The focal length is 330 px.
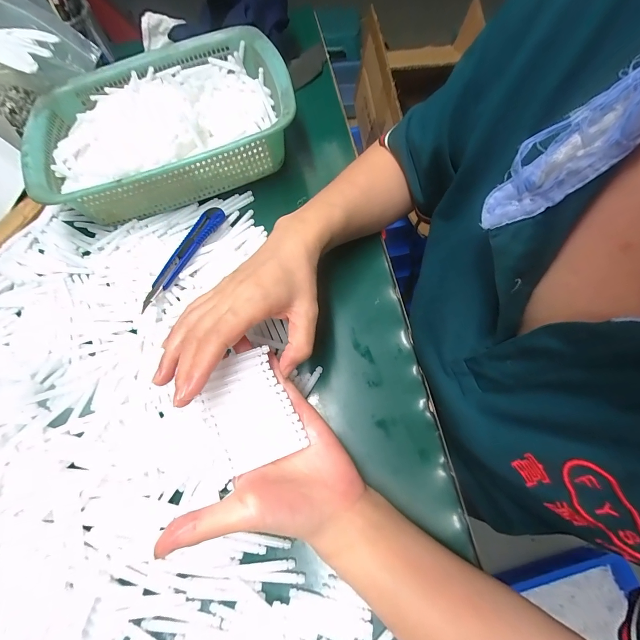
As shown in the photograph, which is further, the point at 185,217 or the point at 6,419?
the point at 185,217

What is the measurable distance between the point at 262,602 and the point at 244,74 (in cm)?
54.6

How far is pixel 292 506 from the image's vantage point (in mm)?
200

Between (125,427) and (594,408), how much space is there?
34.6 cm

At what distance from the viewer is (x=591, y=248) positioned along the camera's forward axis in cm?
16.5

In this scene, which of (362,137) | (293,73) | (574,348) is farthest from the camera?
(362,137)

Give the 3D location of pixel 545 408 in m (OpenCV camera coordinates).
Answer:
(0.134, 0.052, 0.195)

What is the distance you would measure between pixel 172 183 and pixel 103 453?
0.277 metres

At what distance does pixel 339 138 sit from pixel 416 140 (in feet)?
0.940

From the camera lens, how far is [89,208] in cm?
36.0

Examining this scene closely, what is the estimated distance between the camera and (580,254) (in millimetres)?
171

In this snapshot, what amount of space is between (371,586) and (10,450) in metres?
0.326

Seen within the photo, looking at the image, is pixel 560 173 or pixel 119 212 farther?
pixel 119 212

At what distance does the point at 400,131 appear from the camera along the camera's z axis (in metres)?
0.319

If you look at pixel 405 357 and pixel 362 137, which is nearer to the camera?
pixel 405 357

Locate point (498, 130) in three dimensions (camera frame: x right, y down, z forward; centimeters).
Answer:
(10.9, -11.6, 20.2)

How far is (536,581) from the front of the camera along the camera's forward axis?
734mm

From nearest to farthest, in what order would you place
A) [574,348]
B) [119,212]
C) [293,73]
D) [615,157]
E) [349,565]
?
[615,157] < [574,348] < [349,565] < [119,212] < [293,73]

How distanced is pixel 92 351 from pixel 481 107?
391 mm

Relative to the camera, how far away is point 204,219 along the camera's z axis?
0.369 m

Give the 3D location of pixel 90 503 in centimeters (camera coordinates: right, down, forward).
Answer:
(-18.7, 14.9, 26.8)

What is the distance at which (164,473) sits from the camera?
0.280 metres

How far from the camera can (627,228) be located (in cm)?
15.1
